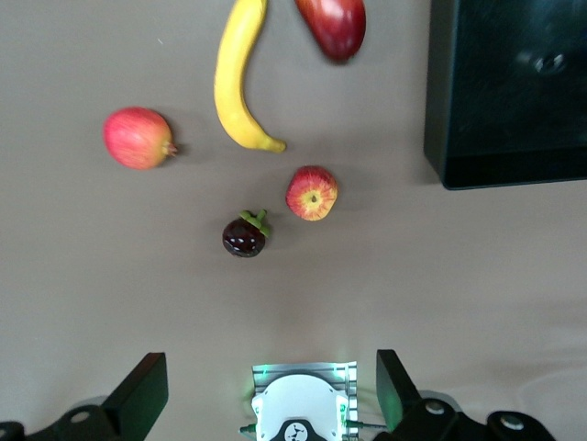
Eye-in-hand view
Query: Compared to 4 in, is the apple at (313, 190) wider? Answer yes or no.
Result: No
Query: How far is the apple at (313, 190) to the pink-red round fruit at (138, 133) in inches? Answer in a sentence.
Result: They're about 8.6 in apart.
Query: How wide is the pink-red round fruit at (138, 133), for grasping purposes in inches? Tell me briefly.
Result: 3.0 in wide.
